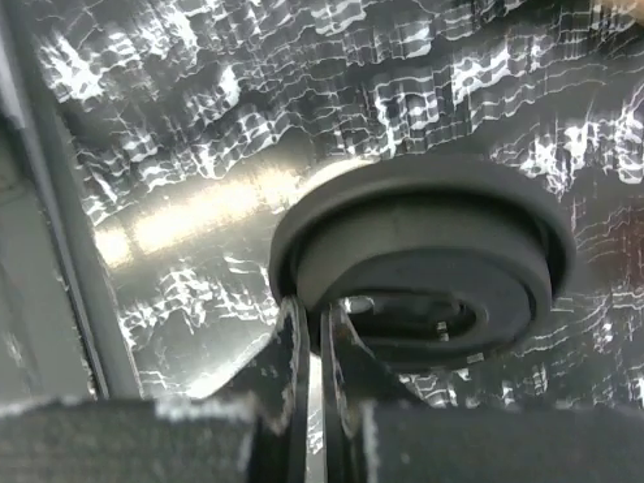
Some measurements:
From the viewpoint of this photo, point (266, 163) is 48.8 centimetres away.
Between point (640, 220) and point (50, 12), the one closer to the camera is point (640, 220).
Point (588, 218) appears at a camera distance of 45.6 centimetres.
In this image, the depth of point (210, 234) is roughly 48.6 centimetres.
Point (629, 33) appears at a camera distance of 46.8 centimetres.
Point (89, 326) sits 49.0 centimetres from the camera.
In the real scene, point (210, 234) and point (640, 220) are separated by 39.3 centimetres, point to point.
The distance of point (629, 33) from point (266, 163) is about 35.9 centimetres.
